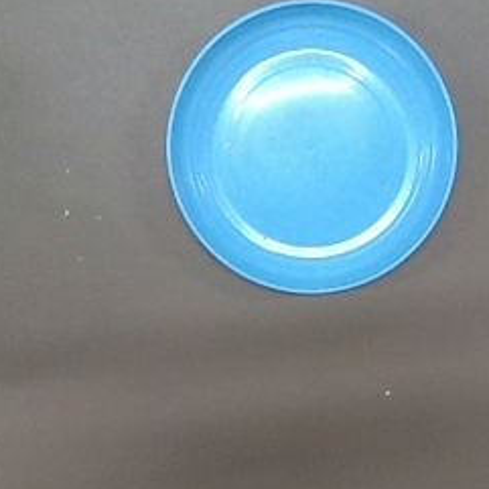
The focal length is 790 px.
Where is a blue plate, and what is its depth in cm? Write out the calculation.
Position in the image: (313, 118)
Edges: (311, 1), (311, 293)
Apparent size = 293 - 1 = 292 px
Actual size ≈ 20.0 cm
Distance = focal length * actual size / apparent size = 790 * 20.0 / 292 = 54.1 cm
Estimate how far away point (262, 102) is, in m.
0.55
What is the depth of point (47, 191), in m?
0.56
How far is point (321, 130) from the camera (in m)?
0.55
